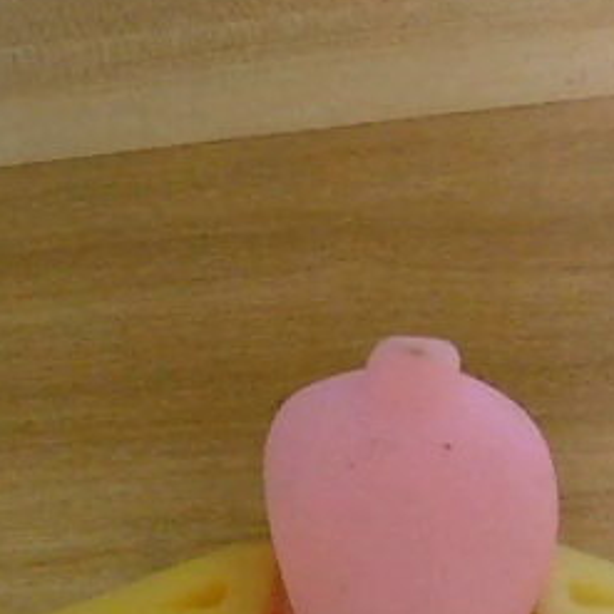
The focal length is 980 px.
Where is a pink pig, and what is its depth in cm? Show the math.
Location: (408, 478)
Opposite edges: (285, 584), (538, 597)
Size in pixels = sqrt((538 - 285)^2 + (597 - 584)^2) = 253 px
Real size: about 2.0 cm
Distance from the camera = focal length * real size / size in pixels = 980 * 2.0 / 253 = 7.7 cm
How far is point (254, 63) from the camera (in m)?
0.131
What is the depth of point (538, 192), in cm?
12.2
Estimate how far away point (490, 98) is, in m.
0.128
